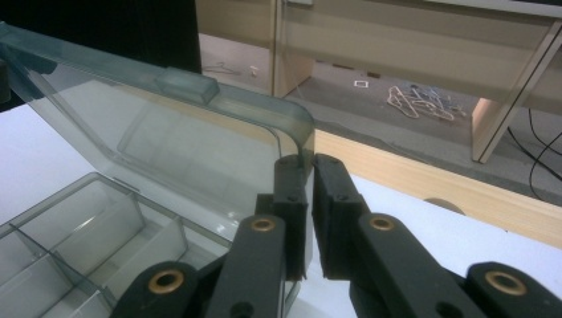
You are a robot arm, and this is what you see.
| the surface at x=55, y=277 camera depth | 7.4 inches |
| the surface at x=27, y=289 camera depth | 6.9 inches |
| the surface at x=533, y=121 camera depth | 68.9 inches |
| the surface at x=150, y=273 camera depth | 2.2 inches |
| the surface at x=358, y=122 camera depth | 67.4 inches |
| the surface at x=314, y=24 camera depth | 57.9 inches |
